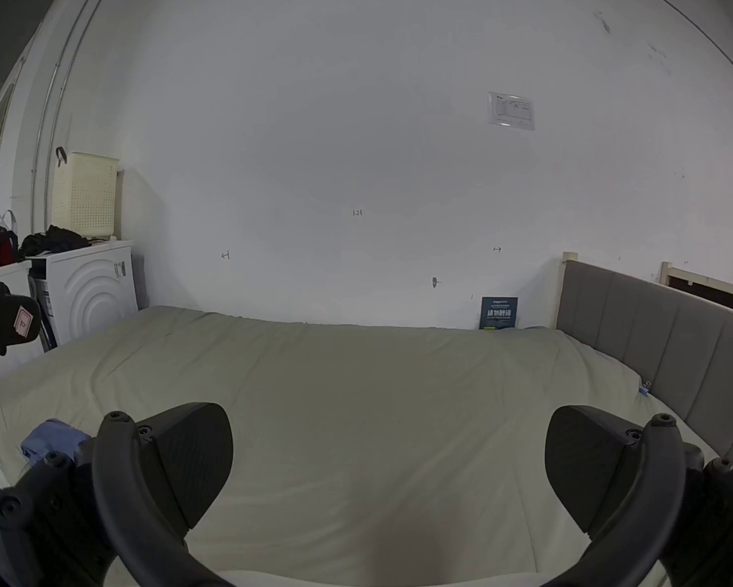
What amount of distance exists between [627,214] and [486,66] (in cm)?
102.4

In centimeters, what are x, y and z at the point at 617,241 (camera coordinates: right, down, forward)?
(126.5, -24.2, 102.3)

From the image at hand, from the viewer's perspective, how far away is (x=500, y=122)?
3.221ft

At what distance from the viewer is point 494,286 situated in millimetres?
1156

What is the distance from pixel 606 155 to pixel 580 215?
37.7 cm

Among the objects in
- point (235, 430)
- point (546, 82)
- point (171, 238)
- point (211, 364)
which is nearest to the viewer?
point (235, 430)

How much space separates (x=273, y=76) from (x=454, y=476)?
1.581 metres

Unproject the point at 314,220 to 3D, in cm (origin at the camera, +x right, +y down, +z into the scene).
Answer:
(-22.5, -30.8, 116.6)

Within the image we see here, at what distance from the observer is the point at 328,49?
3.169ft

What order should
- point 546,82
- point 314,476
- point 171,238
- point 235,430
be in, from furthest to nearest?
point 171,238 > point 546,82 > point 235,430 > point 314,476

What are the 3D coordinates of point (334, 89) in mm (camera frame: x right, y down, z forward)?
(-159, -886, 1018)

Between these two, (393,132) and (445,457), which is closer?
(445,457)

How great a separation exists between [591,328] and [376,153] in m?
1.091

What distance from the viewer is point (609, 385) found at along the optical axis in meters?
0.552

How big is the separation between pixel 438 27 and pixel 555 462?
5.089 ft

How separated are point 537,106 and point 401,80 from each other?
2.100 ft

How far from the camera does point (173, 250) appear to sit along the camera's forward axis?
4.173 feet

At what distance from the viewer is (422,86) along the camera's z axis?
0.978 meters

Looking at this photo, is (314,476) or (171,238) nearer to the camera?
(314,476)

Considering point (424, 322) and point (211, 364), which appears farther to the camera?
point (424, 322)

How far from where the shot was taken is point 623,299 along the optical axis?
2.080 feet

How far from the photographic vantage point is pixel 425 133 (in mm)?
1033

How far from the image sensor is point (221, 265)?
1.258 meters
